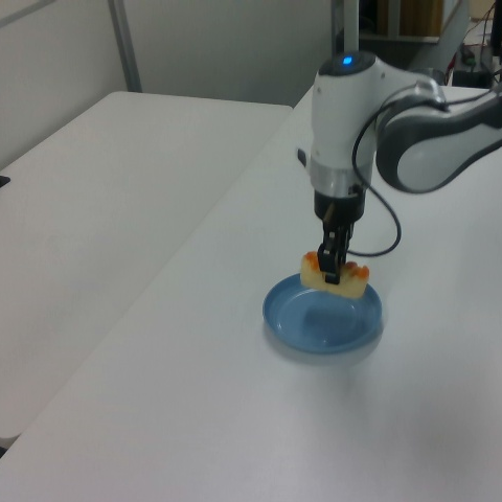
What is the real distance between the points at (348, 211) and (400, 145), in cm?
18.2
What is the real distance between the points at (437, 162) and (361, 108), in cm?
12.3
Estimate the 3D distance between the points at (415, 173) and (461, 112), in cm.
8.5
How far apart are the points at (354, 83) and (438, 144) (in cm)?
13.0
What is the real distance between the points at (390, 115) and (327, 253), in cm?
22.8
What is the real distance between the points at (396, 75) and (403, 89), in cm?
1.9
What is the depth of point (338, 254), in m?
0.957
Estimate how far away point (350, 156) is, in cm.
83.1
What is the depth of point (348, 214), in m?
0.900
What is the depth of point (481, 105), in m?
0.715
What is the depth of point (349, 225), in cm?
96.1
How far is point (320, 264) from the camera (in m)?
0.942
